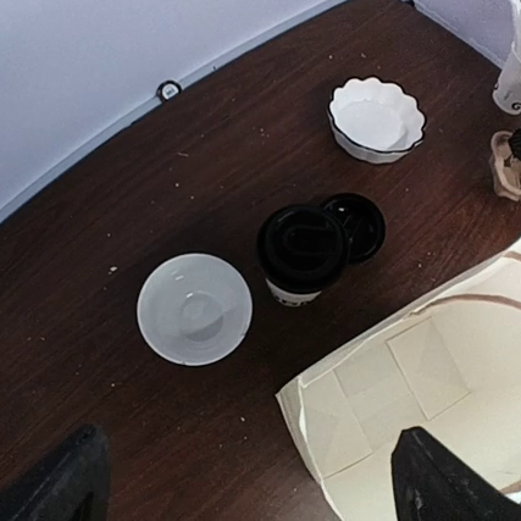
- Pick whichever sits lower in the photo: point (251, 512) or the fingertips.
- Point (251, 512) is lower in the photo.
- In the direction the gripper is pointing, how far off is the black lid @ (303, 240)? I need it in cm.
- The black lid @ (303, 240) is 27.5 centimetres ahead.
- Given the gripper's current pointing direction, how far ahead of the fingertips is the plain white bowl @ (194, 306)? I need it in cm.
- Approximately 32.0 centimetres.
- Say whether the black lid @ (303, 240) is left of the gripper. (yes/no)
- no
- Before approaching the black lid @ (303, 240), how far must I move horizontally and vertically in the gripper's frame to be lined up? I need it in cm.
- It's 4.7 centimetres to the right and 6.7 centimetres down in the gripper's frame.
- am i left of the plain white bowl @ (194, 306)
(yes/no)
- no
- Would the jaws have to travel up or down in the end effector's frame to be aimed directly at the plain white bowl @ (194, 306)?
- It's down in the gripper's frame.
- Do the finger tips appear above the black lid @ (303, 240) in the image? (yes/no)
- No.
